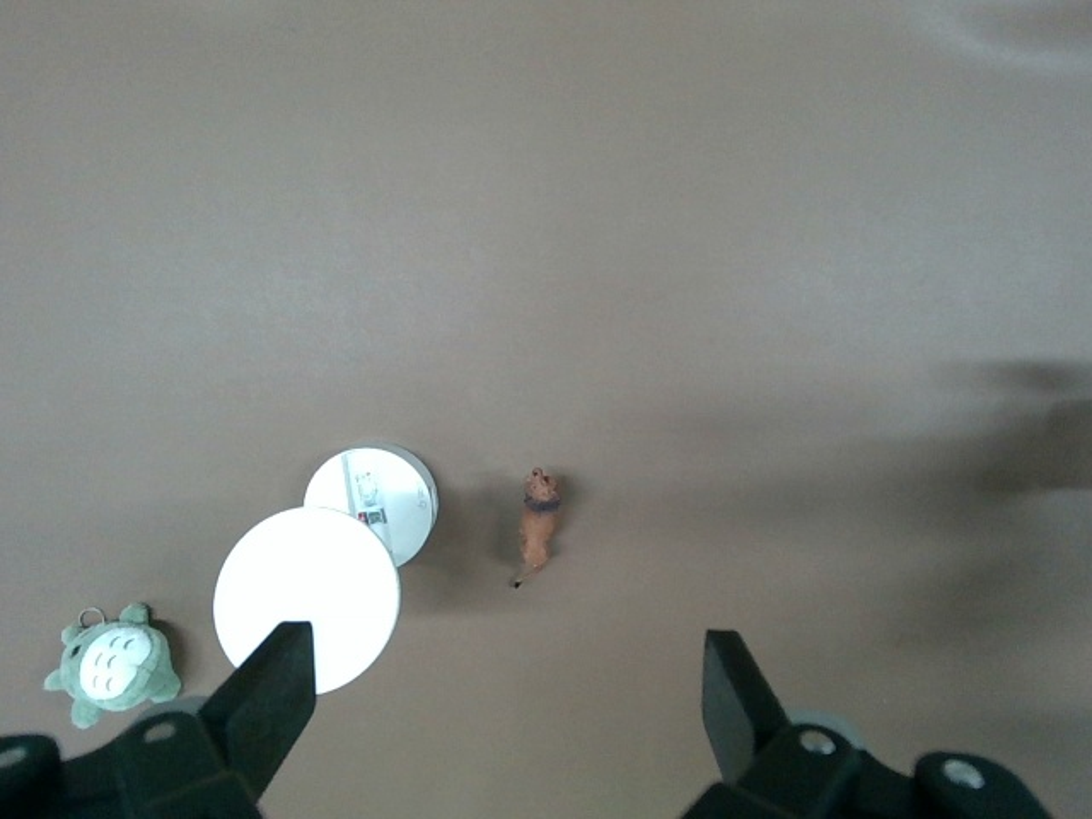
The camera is 63 cm above the tabletop.
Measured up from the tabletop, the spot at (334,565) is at 22 cm.
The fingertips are 47 cm off the tabletop.
